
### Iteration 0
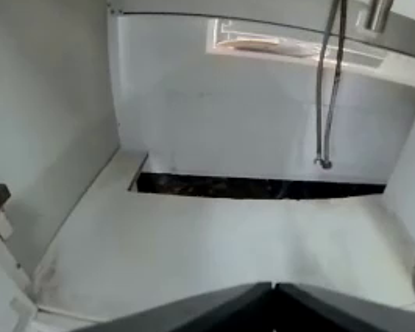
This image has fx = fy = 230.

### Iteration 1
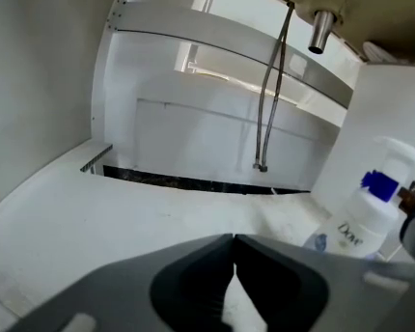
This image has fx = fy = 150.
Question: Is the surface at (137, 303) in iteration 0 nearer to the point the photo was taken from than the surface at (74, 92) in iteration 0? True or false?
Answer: True

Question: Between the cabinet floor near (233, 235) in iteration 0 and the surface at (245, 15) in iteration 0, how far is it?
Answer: ~401mm

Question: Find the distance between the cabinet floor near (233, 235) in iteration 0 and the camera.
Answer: ~330mm

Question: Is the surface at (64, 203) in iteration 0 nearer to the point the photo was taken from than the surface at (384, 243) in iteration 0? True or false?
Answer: False

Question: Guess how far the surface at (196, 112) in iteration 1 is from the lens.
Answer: ~409mm

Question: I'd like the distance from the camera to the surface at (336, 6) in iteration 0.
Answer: ~357mm

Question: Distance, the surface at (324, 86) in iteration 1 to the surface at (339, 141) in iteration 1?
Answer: ~252mm

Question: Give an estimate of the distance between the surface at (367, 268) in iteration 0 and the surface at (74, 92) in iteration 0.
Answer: ~513mm

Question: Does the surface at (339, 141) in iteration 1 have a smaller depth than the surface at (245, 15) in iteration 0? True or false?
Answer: True

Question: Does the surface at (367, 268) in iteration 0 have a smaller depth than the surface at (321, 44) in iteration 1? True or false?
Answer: False

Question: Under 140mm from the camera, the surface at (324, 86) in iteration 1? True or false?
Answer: False

